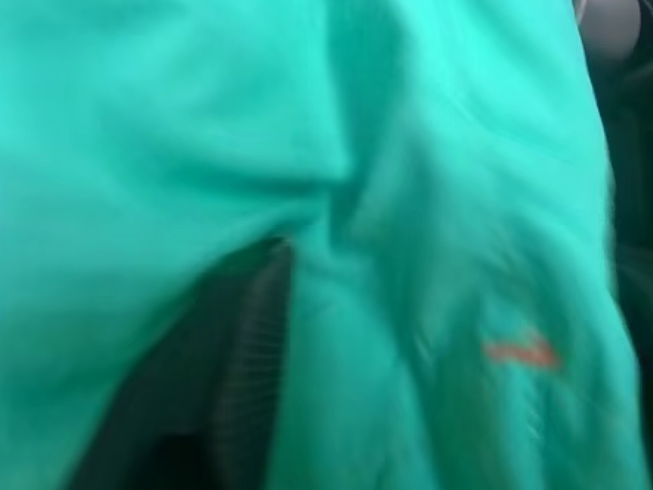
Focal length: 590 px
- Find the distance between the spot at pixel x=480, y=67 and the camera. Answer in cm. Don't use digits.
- Ten centimetres
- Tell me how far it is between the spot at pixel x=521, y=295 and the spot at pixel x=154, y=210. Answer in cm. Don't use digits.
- Six centimetres
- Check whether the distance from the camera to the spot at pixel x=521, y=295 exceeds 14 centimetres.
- Nope
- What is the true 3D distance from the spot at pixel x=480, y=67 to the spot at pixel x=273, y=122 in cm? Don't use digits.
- Four centimetres
